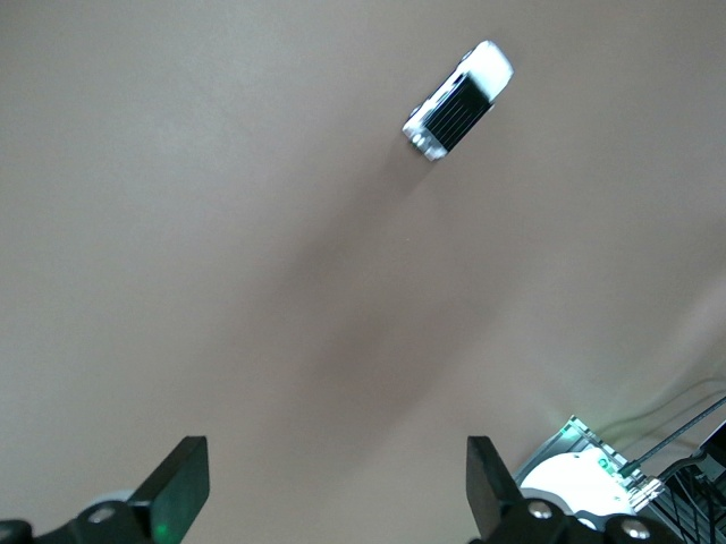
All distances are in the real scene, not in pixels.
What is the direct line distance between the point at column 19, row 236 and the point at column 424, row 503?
Roughly 618 mm.

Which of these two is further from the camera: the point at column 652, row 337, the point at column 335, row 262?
The point at column 652, row 337.

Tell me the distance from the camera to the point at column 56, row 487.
Roughly 529 mm.

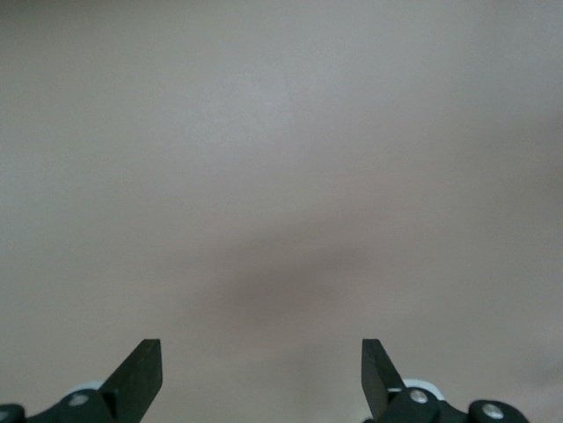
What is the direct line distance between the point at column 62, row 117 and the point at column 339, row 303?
Roughly 561 mm.

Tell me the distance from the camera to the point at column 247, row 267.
Roughly 598 mm.

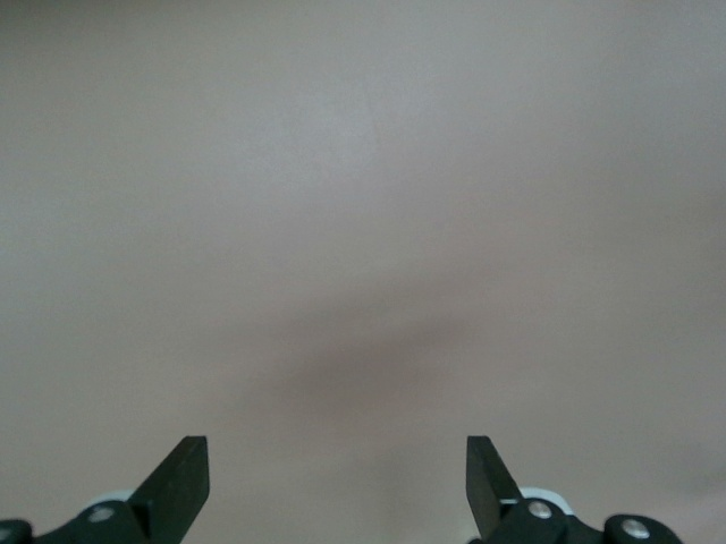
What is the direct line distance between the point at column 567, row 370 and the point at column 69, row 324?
Roughly 685 mm.

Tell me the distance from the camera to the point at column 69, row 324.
Roughly 580 mm.

